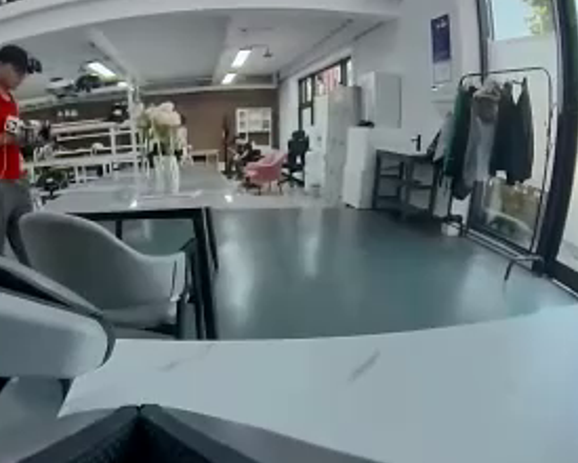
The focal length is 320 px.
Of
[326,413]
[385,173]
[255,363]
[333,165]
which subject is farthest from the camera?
[333,165]

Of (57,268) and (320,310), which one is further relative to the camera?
(320,310)

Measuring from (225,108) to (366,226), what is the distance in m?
3.08

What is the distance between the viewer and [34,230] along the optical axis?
0.57 meters

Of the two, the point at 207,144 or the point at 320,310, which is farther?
the point at 207,144

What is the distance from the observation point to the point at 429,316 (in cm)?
202.6

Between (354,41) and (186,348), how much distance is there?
5784mm

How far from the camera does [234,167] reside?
5319mm

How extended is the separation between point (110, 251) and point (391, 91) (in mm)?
4356

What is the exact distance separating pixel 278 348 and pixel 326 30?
5.74 meters

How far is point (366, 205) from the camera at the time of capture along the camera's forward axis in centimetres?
438.6

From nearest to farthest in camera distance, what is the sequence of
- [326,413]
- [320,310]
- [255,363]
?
[326,413]
[255,363]
[320,310]

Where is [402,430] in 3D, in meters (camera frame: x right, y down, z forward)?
(0.092, 0.138, 0.224)

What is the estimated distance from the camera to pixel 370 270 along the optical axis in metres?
2.62

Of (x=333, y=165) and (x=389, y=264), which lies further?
(x=333, y=165)

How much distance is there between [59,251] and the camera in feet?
1.95

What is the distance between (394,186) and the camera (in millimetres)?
4256

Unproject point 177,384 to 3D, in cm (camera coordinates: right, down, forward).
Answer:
(-8.1, 12.3, 22.9)

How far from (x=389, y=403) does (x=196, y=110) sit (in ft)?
18.09

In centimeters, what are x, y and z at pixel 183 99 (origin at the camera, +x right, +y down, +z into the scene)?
(-160.0, -223.7, 498.5)

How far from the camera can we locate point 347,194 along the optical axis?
465.8cm

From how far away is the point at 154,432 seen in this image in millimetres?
81

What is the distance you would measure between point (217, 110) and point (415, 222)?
3.42 metres
